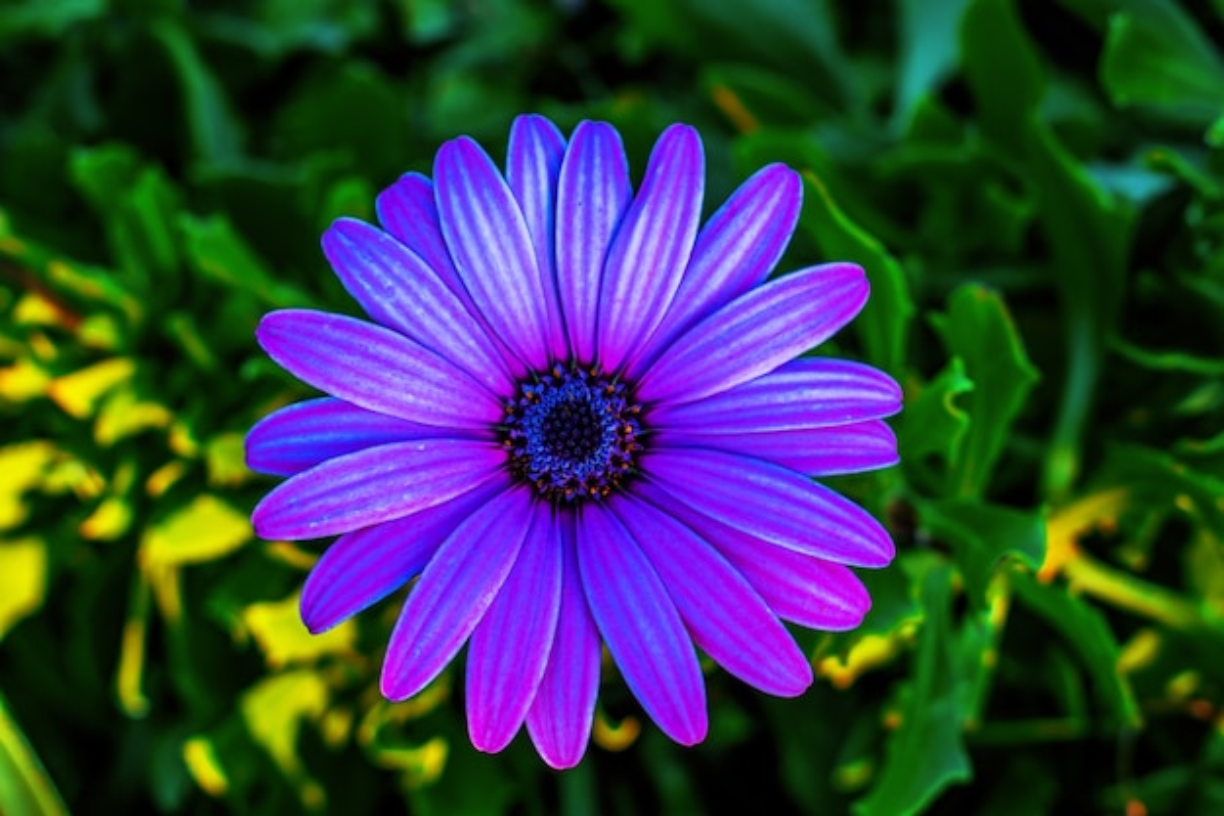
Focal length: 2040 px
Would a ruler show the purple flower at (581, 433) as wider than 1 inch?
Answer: yes
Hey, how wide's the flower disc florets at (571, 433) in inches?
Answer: 0.5
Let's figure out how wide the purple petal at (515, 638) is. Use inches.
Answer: 0.3
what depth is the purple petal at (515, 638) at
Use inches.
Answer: 7.0
